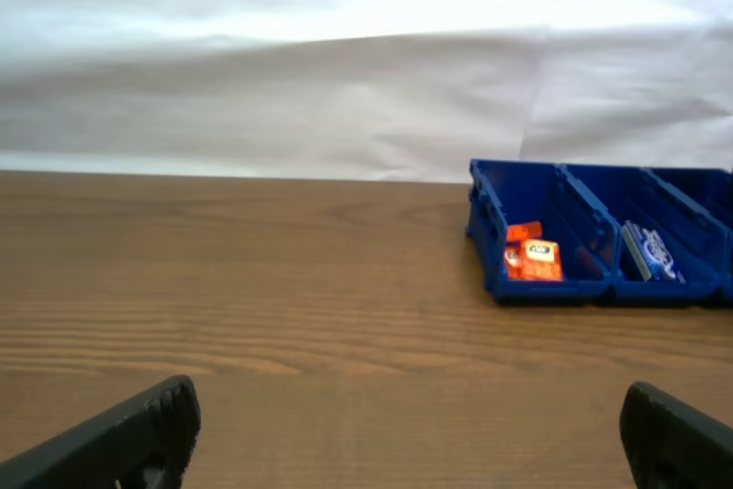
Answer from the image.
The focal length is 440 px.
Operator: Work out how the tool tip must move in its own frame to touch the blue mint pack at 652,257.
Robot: Right 21.5 cm, down 11.8 cm, forward 30.4 cm.
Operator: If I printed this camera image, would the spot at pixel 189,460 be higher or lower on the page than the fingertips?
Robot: Lower.
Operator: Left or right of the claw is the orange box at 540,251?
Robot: Right.
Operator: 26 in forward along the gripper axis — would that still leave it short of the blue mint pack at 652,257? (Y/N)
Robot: N.
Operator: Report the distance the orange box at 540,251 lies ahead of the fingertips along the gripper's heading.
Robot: 30.5 cm.
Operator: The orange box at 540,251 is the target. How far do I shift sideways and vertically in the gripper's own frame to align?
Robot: Right 11.2 cm, down 11.6 cm.
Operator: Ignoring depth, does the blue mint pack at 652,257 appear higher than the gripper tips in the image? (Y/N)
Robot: Y.
